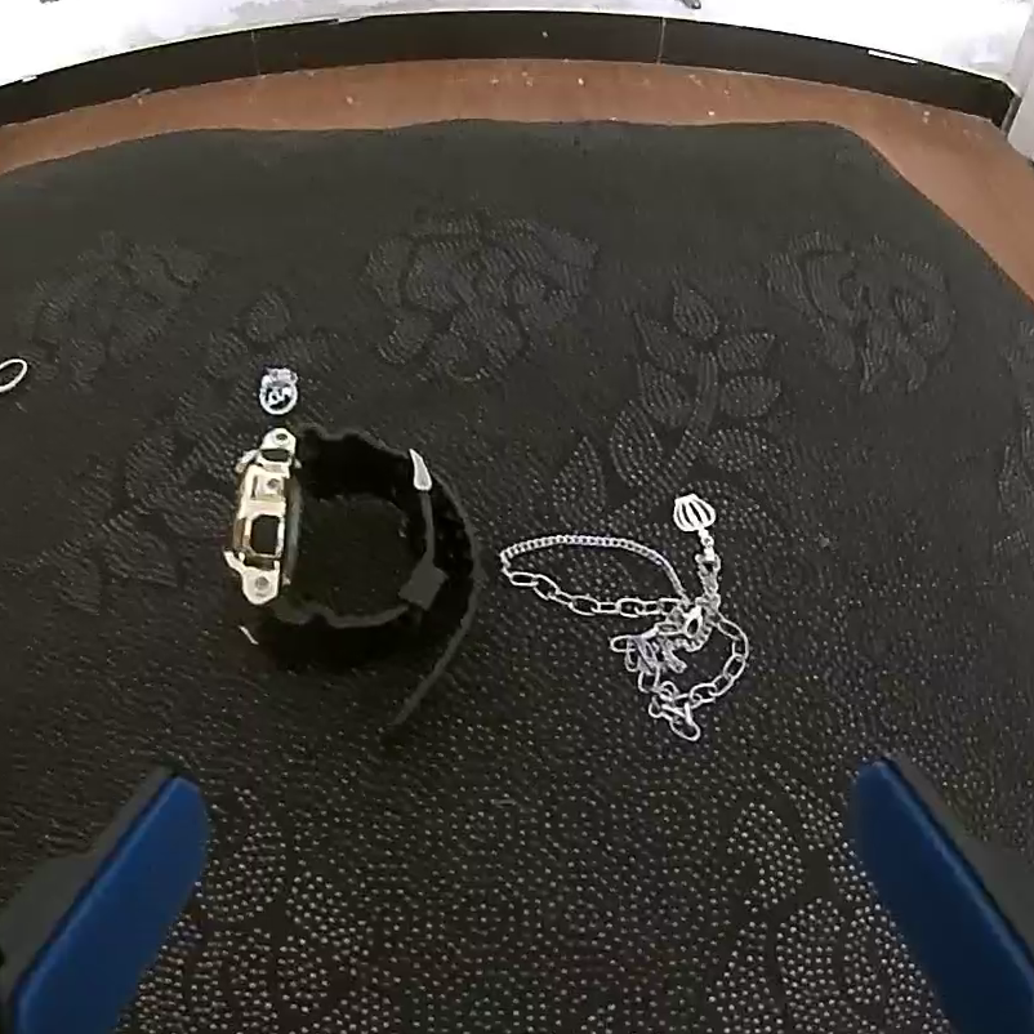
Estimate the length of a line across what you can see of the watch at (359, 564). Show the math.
Real span ≈ 6.9 cm
Endpoints: (239, 483), (464, 635)
Span in the image = √((464 − 239)² + (635 − 483)²) = 272 px
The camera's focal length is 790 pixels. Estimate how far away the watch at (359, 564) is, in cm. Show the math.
Depth = focal length × real span / span in the image = 790 × 6.9 / 272 = 20.0 cm
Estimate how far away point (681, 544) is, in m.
0.233
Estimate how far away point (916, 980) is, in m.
0.165
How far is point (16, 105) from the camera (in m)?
1.211
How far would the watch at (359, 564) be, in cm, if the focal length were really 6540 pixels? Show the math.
Depth = focal length × real span / span in the image = 6540 × 6.9 / 272 = 165.9 cm
